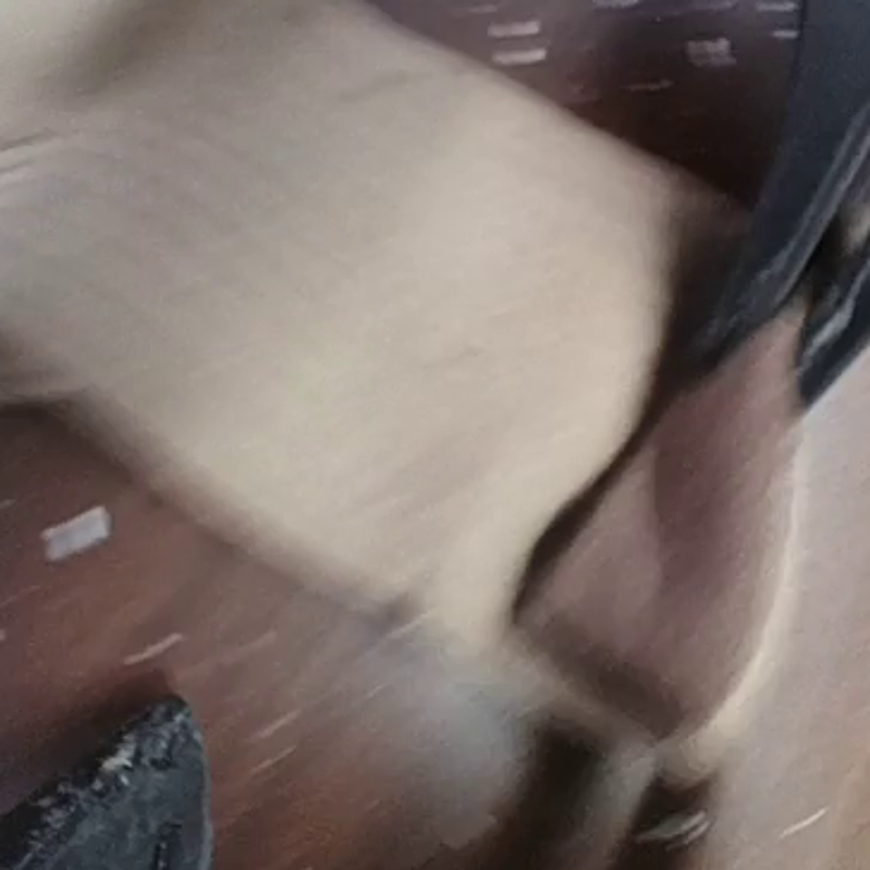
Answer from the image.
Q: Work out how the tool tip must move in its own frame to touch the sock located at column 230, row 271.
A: left by 4.8 centimeters / up by 4.8 centimeters / forward by 4.5 centimeters
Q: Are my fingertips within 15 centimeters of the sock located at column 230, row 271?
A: yes
